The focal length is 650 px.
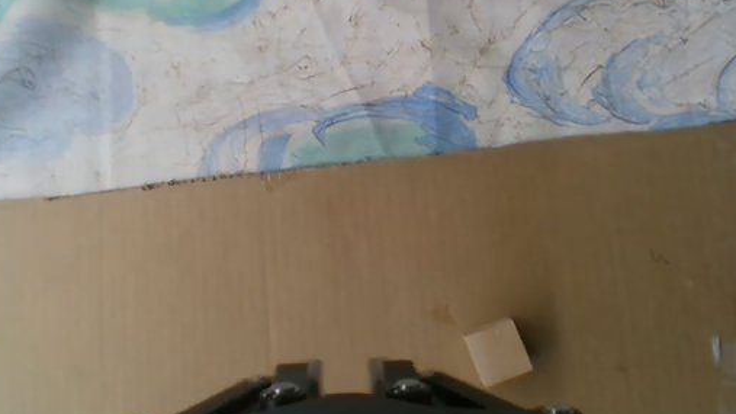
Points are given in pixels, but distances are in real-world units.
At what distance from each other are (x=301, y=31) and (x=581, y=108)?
197mm

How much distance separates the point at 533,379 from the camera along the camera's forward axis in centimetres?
40.9

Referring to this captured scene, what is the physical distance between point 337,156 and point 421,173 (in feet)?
0.19

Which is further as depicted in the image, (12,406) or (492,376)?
(12,406)

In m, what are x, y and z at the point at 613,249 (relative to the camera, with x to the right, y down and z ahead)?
(0.153, 0.026, 0.415)

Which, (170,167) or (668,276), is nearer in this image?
(668,276)

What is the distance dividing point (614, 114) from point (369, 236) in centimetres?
17.9

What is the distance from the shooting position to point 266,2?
1.508 ft

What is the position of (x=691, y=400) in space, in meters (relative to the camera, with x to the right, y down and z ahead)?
(0.194, 0.115, 0.401)

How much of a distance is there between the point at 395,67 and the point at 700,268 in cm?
23.1

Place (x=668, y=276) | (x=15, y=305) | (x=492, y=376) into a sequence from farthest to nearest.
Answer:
(x=15, y=305) > (x=668, y=276) > (x=492, y=376)

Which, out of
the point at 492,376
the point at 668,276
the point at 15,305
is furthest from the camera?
the point at 15,305

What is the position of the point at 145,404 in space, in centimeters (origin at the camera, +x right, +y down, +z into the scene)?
(-14.4, 12.8, 42.8)

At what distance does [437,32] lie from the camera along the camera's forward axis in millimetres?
446

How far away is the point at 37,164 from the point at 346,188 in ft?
0.72

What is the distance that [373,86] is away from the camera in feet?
1.46

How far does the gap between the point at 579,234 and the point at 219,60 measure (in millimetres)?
270

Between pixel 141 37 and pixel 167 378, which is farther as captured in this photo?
pixel 141 37

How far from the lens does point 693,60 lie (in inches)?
16.95

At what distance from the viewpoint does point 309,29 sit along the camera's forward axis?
0.46 m

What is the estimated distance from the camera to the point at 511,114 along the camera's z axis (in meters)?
0.44

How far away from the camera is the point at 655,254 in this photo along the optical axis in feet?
1.35

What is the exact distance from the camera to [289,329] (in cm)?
42.5
